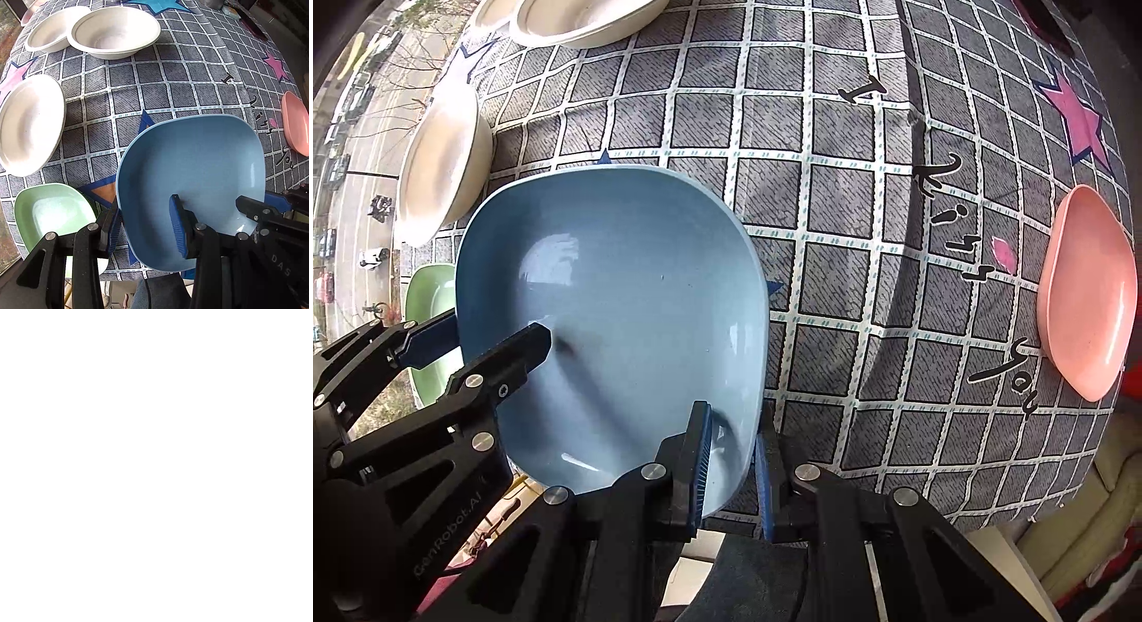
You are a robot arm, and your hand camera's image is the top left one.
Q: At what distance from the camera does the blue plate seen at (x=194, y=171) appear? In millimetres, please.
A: around 127 millimetres
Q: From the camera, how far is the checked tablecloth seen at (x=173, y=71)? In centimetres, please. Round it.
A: around 24 centimetres
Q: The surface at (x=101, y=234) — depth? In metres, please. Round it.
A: around 0.07 metres
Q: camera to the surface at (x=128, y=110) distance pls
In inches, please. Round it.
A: around 9 inches
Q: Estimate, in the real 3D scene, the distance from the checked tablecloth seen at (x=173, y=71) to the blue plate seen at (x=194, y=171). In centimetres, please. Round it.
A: around 20 centimetres
